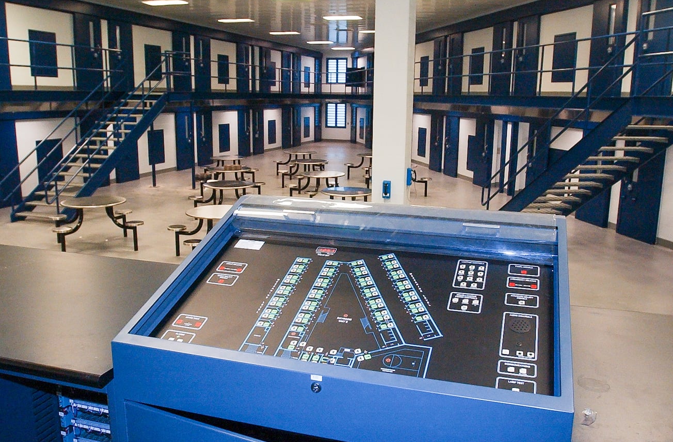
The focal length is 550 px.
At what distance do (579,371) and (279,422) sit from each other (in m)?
1.06

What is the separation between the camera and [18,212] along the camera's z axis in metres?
11.3

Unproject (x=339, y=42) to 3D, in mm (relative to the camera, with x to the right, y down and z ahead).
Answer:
(162, -8250, 25323)

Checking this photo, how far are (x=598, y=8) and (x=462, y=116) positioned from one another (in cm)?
655

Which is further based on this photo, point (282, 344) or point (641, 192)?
point (641, 192)

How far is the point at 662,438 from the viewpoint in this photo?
1.54 metres

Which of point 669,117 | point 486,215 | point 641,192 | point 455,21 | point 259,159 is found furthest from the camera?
point 259,159

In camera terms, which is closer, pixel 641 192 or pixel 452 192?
pixel 641 192

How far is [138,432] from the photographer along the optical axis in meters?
1.97

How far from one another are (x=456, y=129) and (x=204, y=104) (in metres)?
8.21

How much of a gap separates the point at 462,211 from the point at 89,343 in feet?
5.11

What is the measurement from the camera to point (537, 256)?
202 cm

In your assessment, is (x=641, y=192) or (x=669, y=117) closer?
(x=669, y=117)

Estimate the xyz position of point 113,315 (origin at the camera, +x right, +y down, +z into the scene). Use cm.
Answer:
(-97, 41, 243)

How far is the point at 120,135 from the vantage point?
1296 cm

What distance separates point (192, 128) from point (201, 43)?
622 cm

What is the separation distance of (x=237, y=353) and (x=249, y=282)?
0.47 meters

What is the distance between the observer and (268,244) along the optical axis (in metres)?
2.39

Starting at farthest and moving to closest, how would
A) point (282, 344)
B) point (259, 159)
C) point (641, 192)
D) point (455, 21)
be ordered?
point (259, 159), point (455, 21), point (641, 192), point (282, 344)

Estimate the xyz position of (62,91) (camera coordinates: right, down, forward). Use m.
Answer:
(-6.16, -2.92, 12.57)

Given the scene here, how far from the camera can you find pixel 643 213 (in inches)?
406

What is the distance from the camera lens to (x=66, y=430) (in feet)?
8.41

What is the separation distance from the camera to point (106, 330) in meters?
2.27
